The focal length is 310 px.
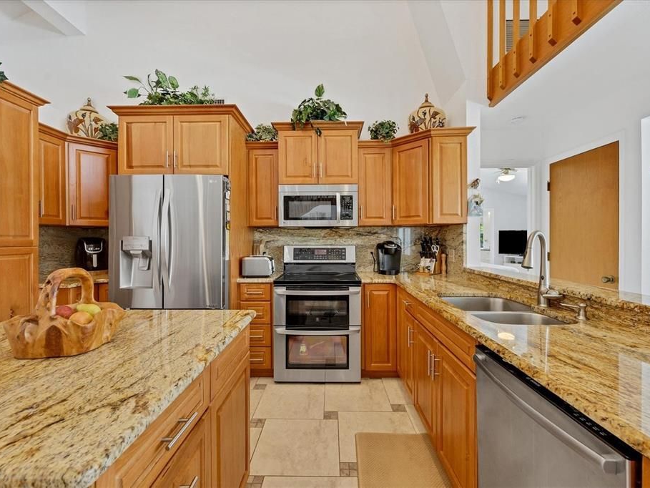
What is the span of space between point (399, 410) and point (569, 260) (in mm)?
2291

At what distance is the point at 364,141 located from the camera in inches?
122

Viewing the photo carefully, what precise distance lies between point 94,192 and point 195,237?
1354mm

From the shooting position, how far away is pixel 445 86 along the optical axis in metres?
3.14

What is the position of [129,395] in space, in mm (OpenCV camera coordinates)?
(-435, 336, 685)

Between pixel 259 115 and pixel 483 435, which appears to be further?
pixel 259 115

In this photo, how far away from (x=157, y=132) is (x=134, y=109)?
0.25 m

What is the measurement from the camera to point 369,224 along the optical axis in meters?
3.16

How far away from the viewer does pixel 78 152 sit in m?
2.91

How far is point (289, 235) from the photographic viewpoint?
3.46m

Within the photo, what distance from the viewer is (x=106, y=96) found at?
3.42m

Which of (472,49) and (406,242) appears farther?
(406,242)

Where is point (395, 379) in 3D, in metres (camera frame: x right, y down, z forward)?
(0.66, 1.26, 2.83)

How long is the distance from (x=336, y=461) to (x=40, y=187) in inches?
129

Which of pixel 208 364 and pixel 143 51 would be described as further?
pixel 143 51

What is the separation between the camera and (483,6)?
2.62m

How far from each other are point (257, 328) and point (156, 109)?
82.0 inches

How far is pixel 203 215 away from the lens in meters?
2.49

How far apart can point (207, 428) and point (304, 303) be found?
176 cm

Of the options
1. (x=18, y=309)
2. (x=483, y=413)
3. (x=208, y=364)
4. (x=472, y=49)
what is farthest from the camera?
(x=472, y=49)

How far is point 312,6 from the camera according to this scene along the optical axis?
133 inches

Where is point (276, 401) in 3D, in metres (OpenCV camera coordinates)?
(-0.39, 1.27, 2.48)

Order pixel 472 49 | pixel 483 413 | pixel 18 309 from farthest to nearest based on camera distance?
pixel 472 49 > pixel 18 309 > pixel 483 413
